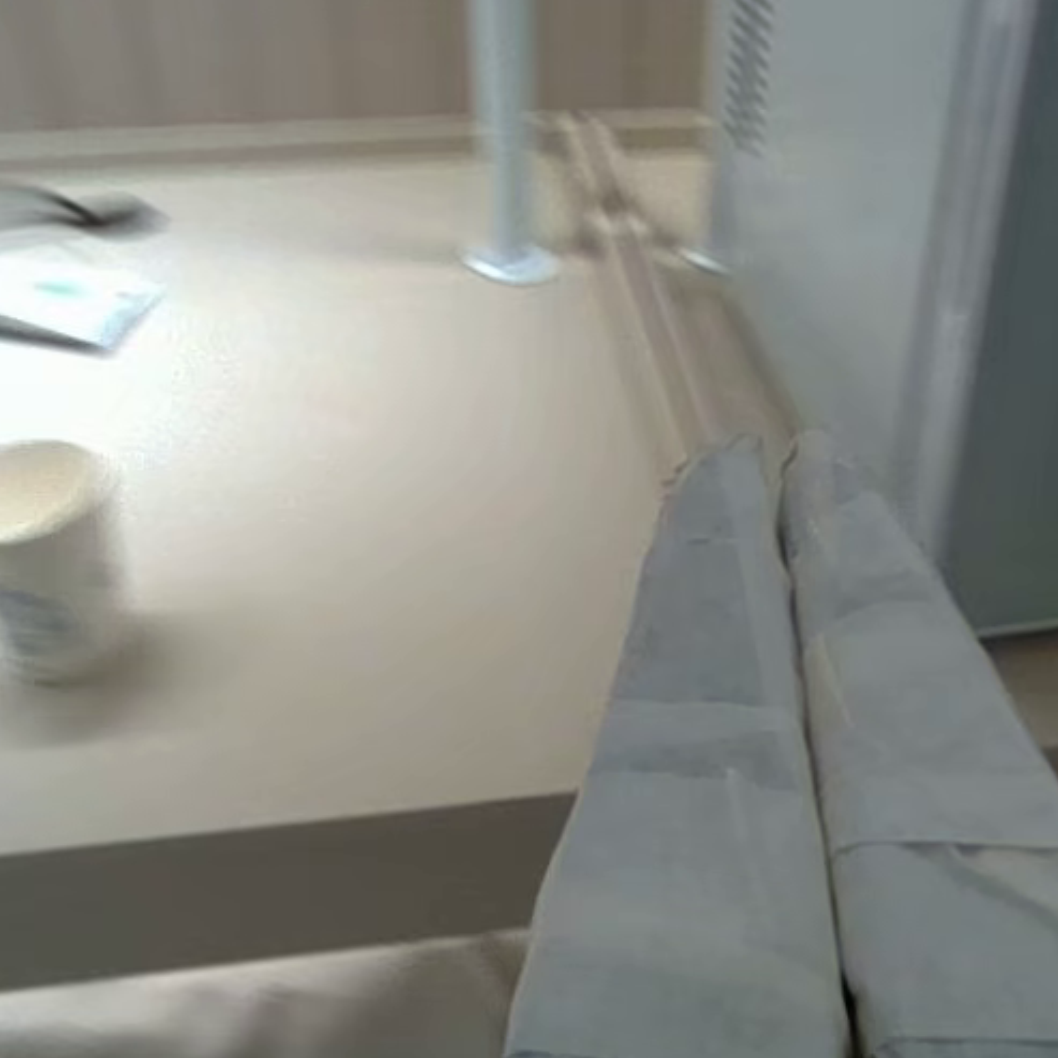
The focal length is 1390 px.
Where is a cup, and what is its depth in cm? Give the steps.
Position in the image: (26, 492)
Endpoints: (20, 443), (34, 681)
Size in the image = √((34 − 20)² + (681 − 443)²) = 238 px
Real size ≈ 10.6 cm
Depth = focal length × real size / size in the image = 1390 × 10.6 / 238 = 61.9 cm
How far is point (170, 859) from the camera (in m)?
0.572
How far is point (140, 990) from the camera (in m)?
0.853
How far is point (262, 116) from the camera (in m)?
1.094
